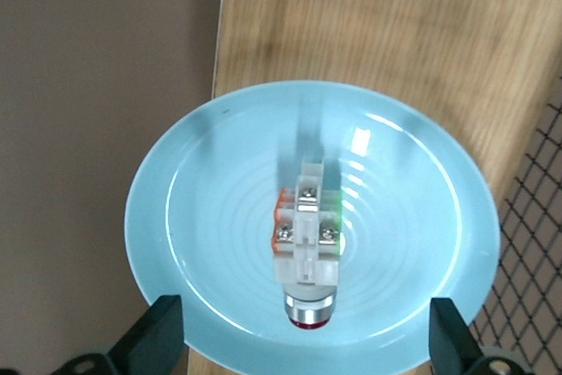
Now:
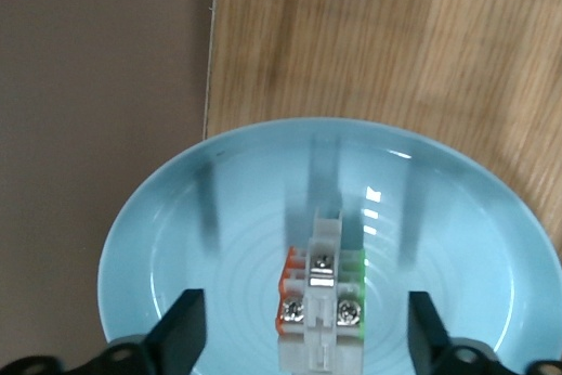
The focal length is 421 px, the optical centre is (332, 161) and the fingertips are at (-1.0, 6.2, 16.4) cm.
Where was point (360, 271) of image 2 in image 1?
[337, 204]
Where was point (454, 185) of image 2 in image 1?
[413, 139]
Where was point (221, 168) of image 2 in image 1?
[226, 124]
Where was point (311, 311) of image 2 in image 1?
[299, 231]
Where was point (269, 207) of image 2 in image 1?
[264, 156]
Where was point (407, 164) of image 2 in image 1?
[377, 121]
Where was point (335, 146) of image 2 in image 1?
[319, 106]
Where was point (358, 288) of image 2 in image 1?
[336, 215]
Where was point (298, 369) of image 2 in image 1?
[288, 280]
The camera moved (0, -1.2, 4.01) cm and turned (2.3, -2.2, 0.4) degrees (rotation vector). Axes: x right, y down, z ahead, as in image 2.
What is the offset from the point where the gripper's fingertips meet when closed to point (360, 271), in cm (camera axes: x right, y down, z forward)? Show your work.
Match in image 1: (337, 204)
Lens distortion: small
With the camera's turn undone = (337, 204) rotated by (-2.3, 2.2, -0.4) degrees = (354, 221)
Parallax in y = 221 - 271 = -50 px
Pixels from centre = 221 - 161 = 60 px
Depth = (focal length * move down - pixels from centre * move ahead) / parallax = (421 * (-1.2) - 60 * 4.01) / (-50) = (-505.2 - 240.6) / (-50) = -745.8 / (-50) = 14.9 cm
Right of the camera = (x - centre x) * depth / focal length = (360 - 332) * 14.9 / 421 = 1.0 cm
Down from the camera = (y - centre y) * depth / focal length = (271 - 161) * 14.9 / 421 = 3.9 cm
Offset = (right, down, depth) - fingertips = (1.0, 3.9, 14.9) - (-1.0, 6.2, 16.4) = (2.0, -2.3, -1.5) cm
Would the fingertips close on that exact spot? no
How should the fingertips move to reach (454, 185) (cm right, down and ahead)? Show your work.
Match in image 1: (413, 139)
Lens distortion: small
With the camera's turn undone = (413, 139) rotated by (-2.3, 2.2, -0.4) degrees = (430, 155)
Parallax in y = 155 - 185 = -30 px
Pixels from centre = 155 - 161 = -6 px
Depth = (focal length * move down - pixels from centre * move ahead) / parallax = (421 * (-1.2) - (-6) * 4.01) / (-30) = (-505.2 - (-24.06)) / (-30) = -481.14 / (-30) = 16.0 cm
Right of the camera = (x - centre x) * depth / focal length = (454 - 332) * 16.0 / 421 = 4.6 cm
Down from the camera = (y - centre y) * depth / focal length = (185 - 161) * 16.0 / 421 = 0.9 cm
Offset = (right, down, depth) - fingertips = (4.6, 0.9, 16.0) - (-1.0, 6.2, 16.4) = (5.6, -5.3, -0.4) cm
Would the fingertips close on that exact spot? no
